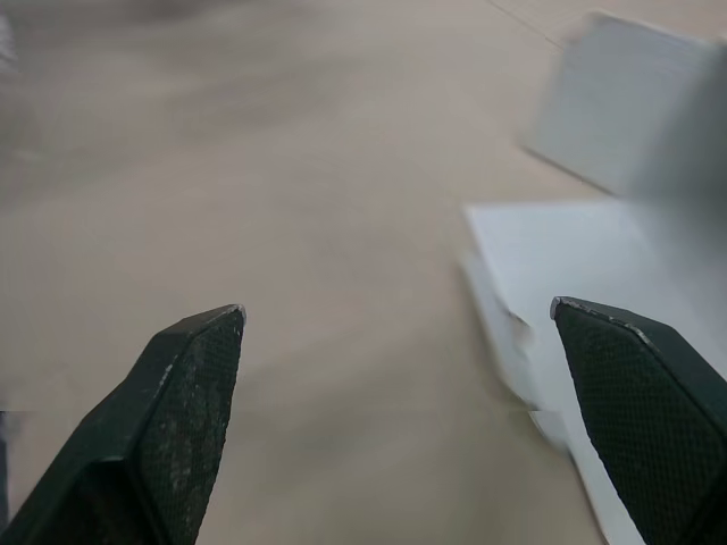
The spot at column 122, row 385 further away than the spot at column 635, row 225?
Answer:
No.
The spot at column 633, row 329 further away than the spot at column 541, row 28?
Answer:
No.
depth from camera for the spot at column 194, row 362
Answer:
7.2 cm.
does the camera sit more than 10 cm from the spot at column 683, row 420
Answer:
No.
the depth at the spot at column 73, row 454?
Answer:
5.5 cm.
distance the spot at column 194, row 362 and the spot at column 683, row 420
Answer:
7.2 cm.
